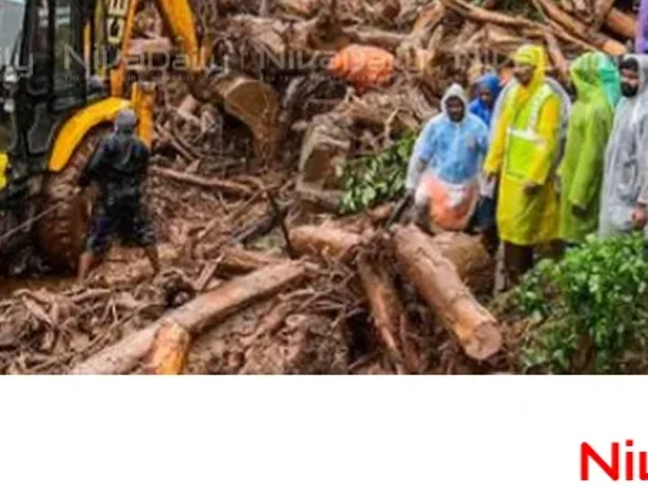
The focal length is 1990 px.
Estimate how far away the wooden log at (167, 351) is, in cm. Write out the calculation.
Edge pixels: (173, 321), (157, 375)
Real span: about 27.5 cm
Span in pixels = sqrt((173 - 157)^2 + (375 - 321)^2) = 56 px
Depth = focal length * real span / span in pixels = 1990 * 27.5 / 56 = 977.2 cm
